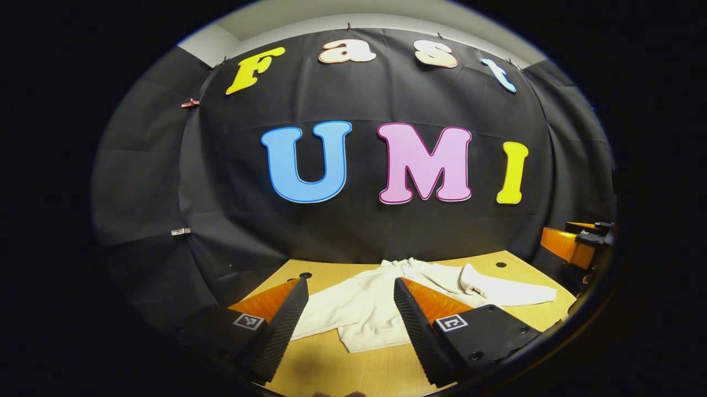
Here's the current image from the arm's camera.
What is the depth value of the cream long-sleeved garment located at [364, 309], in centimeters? The camera is 40.9 centimeters from the cream long-sleeved garment located at [364, 309].
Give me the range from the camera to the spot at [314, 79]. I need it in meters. 0.479 meters from the camera.
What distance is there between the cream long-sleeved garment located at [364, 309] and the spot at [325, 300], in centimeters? That's roughly 13.1 centimeters.
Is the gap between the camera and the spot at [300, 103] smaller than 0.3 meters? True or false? False
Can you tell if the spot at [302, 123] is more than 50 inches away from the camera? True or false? False
